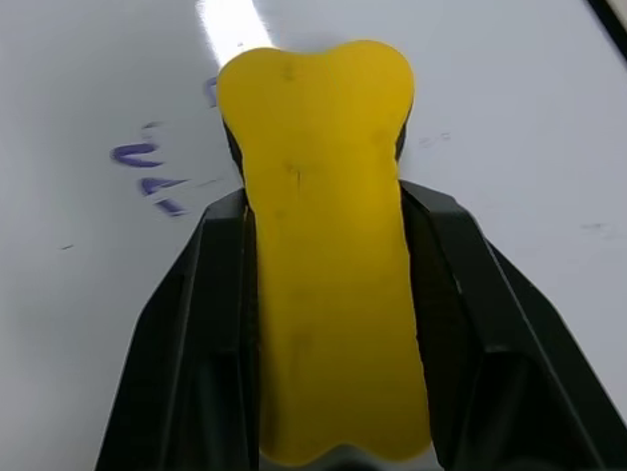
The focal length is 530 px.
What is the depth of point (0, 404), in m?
0.101
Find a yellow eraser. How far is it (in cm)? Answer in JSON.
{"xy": [327, 239], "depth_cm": 8.3}
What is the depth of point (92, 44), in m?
0.118
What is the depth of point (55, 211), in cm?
11.0
